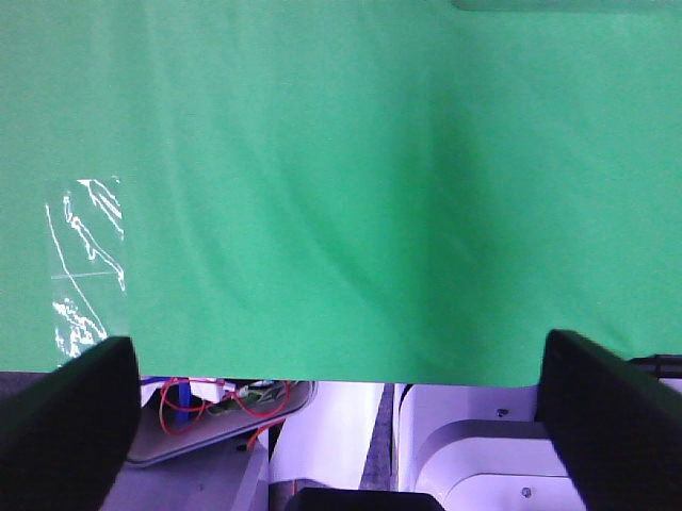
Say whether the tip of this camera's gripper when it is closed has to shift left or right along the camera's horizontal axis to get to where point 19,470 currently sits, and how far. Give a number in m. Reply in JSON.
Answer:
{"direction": "left", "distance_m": 0.047}

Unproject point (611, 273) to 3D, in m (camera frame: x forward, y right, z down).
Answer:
(0.322, 0.165, 0.025)

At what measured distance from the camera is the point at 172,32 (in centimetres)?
32.1

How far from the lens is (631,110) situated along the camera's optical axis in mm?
314

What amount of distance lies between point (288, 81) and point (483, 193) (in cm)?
13.7

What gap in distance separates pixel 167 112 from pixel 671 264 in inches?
12.59

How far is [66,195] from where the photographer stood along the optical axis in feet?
1.088

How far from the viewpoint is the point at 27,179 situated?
33.2cm

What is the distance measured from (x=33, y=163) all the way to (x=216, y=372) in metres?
0.174

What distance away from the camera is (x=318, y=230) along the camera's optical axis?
32.7cm

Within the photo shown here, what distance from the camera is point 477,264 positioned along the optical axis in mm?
325

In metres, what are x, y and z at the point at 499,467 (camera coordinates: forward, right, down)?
(0.541, 0.163, 0.241)

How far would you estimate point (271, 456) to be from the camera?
1.123 meters

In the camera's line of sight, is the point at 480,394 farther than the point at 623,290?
Yes

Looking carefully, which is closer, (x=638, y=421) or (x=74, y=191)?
(x=638, y=421)

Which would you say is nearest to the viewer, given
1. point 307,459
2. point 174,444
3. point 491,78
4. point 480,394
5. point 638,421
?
point 638,421

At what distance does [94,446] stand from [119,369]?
0.60 inches

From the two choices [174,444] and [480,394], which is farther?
[174,444]

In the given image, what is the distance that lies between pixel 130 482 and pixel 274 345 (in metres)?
0.803

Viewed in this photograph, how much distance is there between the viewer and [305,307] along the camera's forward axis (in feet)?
1.087

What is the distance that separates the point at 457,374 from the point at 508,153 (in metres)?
0.140

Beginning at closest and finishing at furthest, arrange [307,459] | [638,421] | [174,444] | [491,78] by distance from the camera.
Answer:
1. [638,421]
2. [491,78]
3. [174,444]
4. [307,459]

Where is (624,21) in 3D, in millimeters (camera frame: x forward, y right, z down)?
(310, 167, -123)

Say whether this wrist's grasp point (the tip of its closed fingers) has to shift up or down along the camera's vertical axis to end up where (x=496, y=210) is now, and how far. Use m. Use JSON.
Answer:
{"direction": "up", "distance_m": 0.045}

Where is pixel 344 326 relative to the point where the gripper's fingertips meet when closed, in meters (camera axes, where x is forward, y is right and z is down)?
(0.210, 0.004, 0.028)

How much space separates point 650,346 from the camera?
324 millimetres

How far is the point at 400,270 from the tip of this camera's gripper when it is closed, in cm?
21.0
